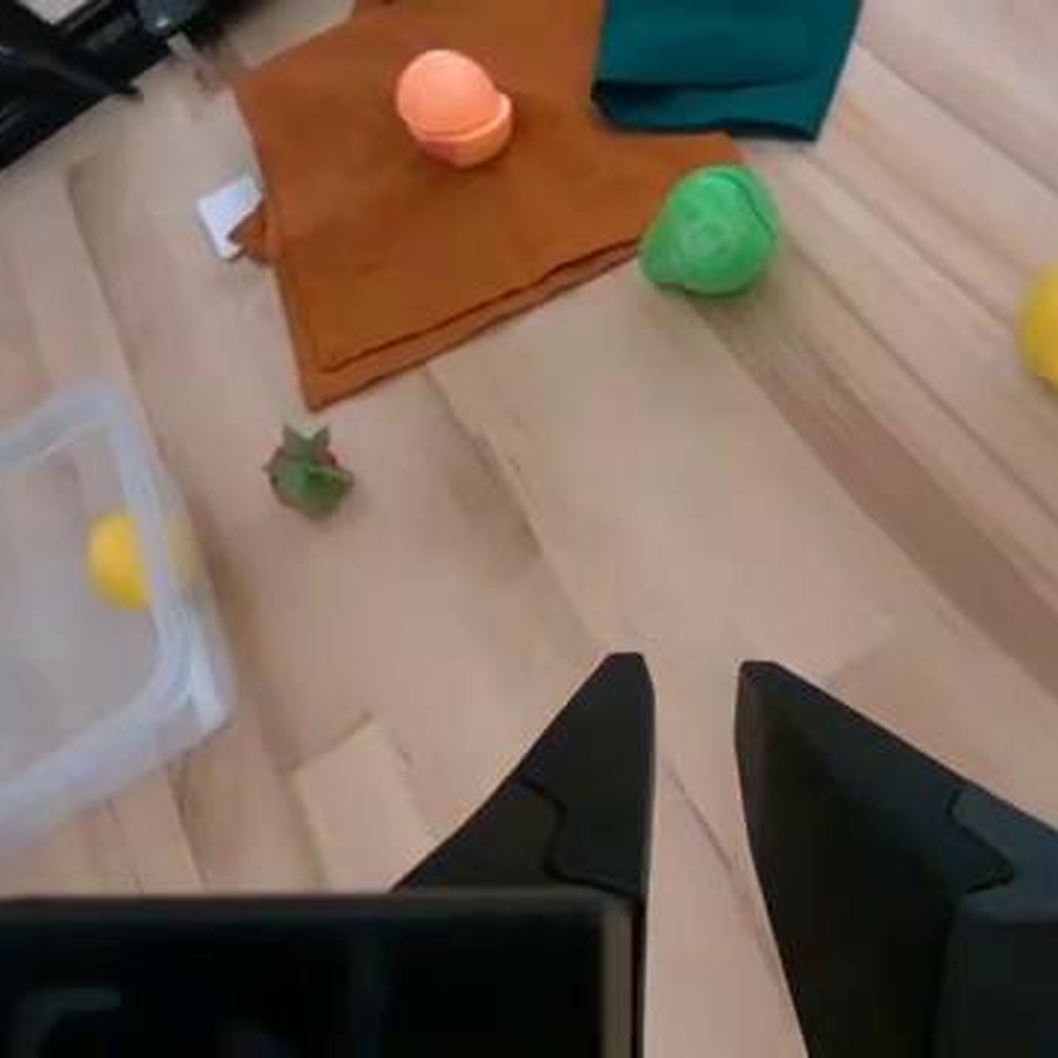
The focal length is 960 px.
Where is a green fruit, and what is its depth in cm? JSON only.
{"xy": [712, 239], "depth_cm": 38.4}
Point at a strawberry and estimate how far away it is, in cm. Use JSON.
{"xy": [312, 483], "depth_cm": 41.5}
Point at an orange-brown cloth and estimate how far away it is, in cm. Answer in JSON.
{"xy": [418, 248], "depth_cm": 47.6}
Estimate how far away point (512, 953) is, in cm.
3.6
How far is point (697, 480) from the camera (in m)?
0.386
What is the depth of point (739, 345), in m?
0.405
